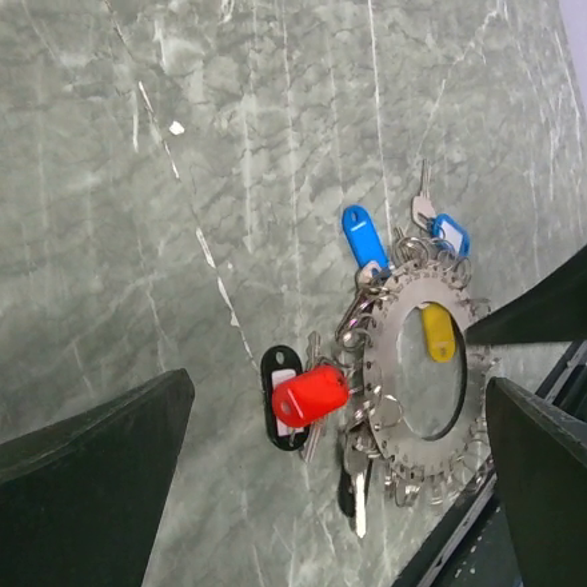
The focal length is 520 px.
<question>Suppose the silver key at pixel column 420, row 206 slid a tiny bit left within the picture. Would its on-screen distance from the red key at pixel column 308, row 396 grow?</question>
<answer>no</answer>
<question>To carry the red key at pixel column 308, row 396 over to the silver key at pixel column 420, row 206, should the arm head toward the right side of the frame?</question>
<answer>yes</answer>
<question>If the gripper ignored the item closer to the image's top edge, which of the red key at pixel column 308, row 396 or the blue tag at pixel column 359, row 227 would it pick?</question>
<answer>the red key</answer>
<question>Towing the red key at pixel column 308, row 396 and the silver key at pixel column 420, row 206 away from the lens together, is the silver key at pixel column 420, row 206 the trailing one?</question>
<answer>no</answer>
